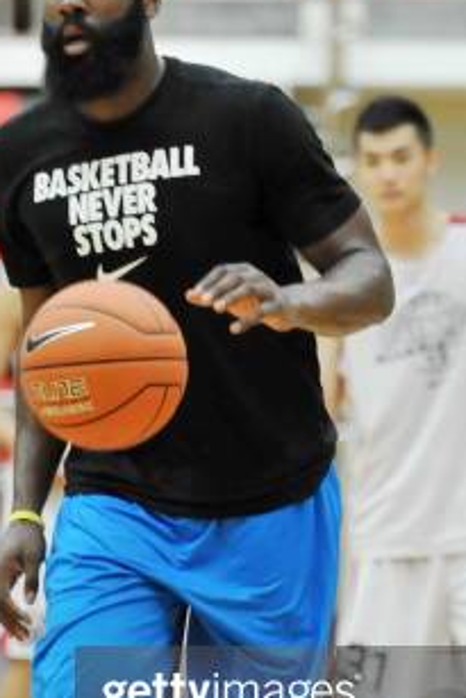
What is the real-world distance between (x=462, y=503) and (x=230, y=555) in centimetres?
246

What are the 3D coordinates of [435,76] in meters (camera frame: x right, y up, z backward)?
(1.31, 1.77, -16.61)

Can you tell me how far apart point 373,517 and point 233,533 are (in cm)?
252

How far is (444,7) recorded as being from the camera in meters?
18.3

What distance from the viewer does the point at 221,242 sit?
3.78 m

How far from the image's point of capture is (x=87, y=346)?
3539 mm

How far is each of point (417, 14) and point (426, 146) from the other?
12.3 m

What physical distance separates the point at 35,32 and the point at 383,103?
1029 centimetres

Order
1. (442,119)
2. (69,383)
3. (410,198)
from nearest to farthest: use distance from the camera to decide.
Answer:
(69,383) < (410,198) < (442,119)

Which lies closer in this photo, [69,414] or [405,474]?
[69,414]

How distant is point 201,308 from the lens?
3.79m

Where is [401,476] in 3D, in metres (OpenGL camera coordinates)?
(0.41, -0.31, -6.21)

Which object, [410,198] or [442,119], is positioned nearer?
[410,198]

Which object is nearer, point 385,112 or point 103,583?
point 103,583

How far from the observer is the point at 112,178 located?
3767 millimetres

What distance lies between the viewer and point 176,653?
12.5 feet

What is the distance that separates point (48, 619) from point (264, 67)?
478 inches

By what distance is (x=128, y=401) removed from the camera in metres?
3.58

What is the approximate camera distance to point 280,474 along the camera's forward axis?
3804mm

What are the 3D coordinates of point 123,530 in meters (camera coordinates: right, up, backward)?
(-0.16, -0.27, -3.79)

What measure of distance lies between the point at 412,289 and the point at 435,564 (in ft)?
2.21

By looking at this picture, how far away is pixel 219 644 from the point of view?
378 centimetres

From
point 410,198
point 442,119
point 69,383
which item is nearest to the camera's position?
point 69,383
